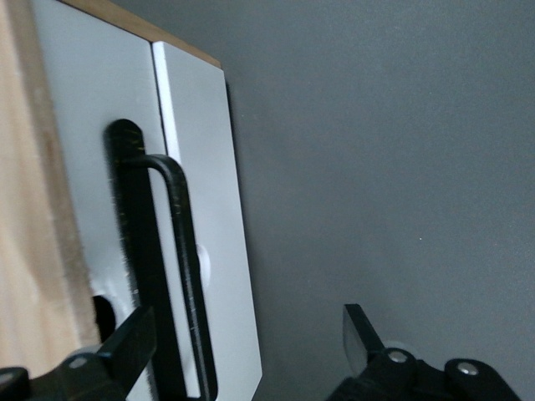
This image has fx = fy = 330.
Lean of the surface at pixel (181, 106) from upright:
0 degrees
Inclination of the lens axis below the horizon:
71 degrees
